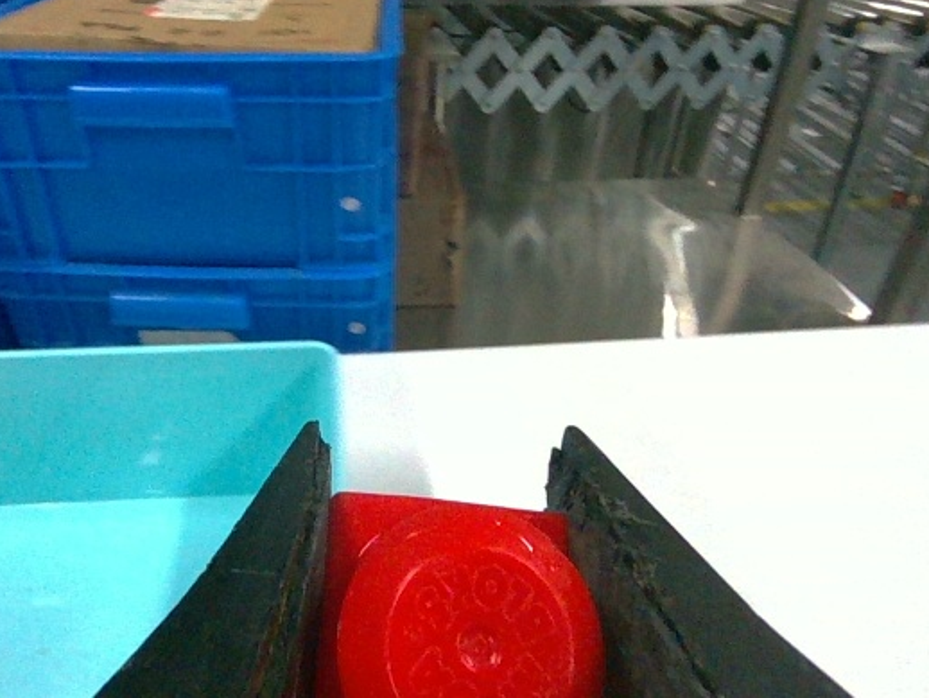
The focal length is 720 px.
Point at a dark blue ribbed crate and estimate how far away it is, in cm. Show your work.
Pixel: (60, 304)
Edge pixels: (6, 305), (391, 307)
Apparent size = √((391 - 6)² + (307 - 305)²) = 385 px
Physical size ≈ 30.5 cm
Distance = focal length × physical size / apparent size = 720 × 30.5 / 385 = 57.0 cm
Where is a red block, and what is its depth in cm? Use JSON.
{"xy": [454, 600], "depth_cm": 7.0}
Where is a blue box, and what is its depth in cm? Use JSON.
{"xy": [112, 158], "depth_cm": 50.0}
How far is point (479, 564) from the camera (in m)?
0.072
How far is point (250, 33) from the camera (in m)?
0.555
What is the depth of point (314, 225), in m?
0.523
